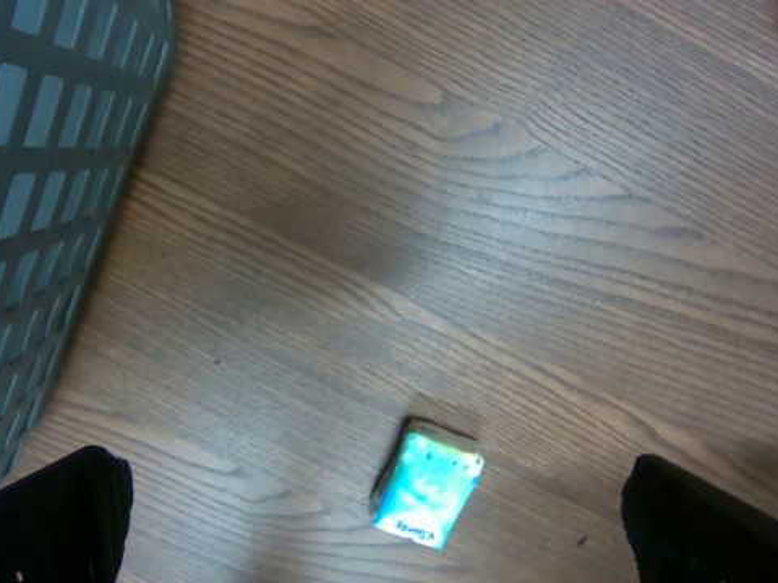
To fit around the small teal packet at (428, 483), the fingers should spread 0.055 m.
